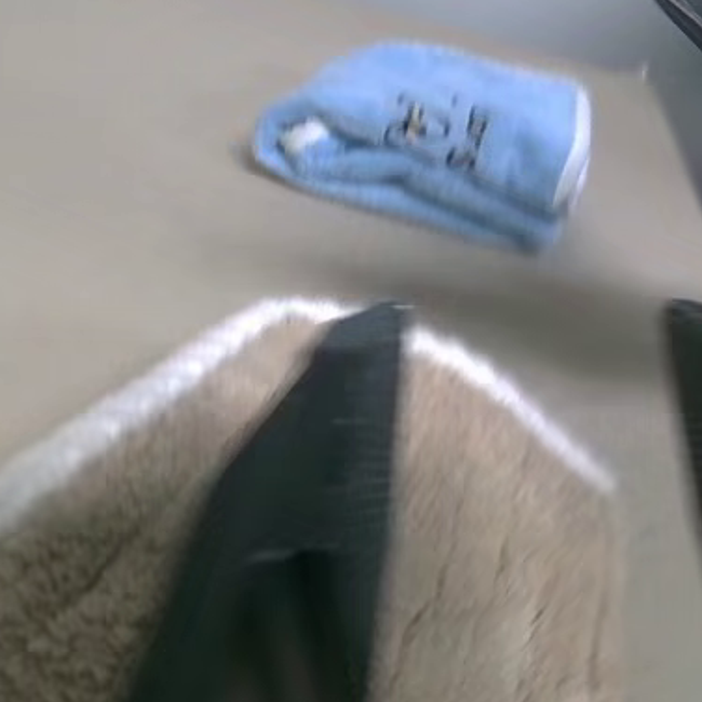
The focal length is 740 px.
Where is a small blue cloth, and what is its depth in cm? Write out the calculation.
Position in the image: (445, 138)
Edges: (280, 101), (586, 174)
Size in pixels = √((586 - 280)² + (174 - 101)²) = 315 px
True size ≈ 14.3 cm
Depth = focal length · true size / size in pixels = 740 · 14.3 / 315 = 33.6 cm
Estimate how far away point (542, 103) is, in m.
0.360
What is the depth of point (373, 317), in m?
0.105
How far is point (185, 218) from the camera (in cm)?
30.1
